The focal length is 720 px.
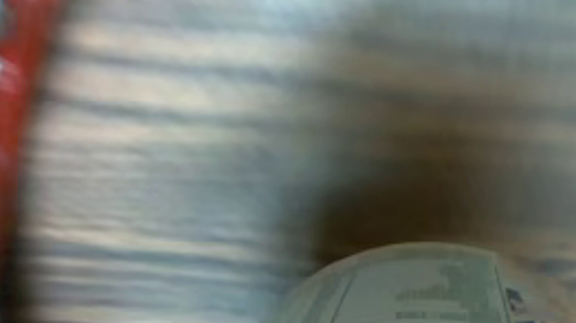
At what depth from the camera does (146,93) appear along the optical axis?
14.6cm

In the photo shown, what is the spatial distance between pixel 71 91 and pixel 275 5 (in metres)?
0.043

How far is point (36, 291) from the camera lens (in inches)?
6.17

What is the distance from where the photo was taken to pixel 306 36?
0.139 m

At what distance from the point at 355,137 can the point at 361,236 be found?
2.0 cm

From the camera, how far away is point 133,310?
0.503 feet

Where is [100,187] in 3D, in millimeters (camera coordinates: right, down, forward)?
(-36, 6, 151)

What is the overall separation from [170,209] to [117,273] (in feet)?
0.058

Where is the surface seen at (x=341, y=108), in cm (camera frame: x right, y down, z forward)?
(1.1, -1.0, 13.9)

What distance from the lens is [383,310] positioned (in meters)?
0.086

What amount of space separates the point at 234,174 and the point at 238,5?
32mm

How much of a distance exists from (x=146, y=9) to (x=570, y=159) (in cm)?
8.6

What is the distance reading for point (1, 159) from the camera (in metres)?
0.146

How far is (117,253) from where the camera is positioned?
0.499 ft

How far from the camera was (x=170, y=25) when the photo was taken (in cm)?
14.4

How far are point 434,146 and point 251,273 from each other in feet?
0.148

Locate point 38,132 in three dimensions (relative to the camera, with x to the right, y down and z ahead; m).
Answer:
(-0.047, -0.005, 0.151)

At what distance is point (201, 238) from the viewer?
14.9 centimetres
